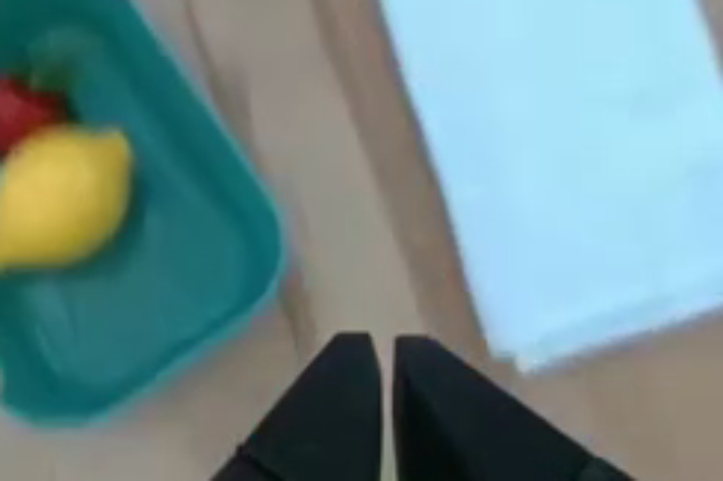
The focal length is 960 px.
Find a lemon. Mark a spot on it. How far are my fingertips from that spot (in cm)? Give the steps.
Where the fingertips would meet: at (394, 386), depth ≈ 11.0 cm
Lemon: at (66, 175), depth ≈ 31.5 cm
Ahead = object depth - fingertip depth = 31.5 - 11.0 = 20.5 cm
Right of the fingertips ≈ -8.9 cm
Down from the fingertips ≈ -3.3 cm
Straight-line distance = sqrt(ahead^2 + right^2 + down^2) = sqrt(20.5^2 + (-8.9)^2 + (-3.3)^2) = 22.6 cm
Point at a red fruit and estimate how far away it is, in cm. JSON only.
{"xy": [19, 107], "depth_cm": 32.9}
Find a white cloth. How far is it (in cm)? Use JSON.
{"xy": [624, 234], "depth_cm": 33.8}
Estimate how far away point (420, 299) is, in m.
0.349
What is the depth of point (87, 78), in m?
0.355
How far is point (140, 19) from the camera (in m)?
0.310
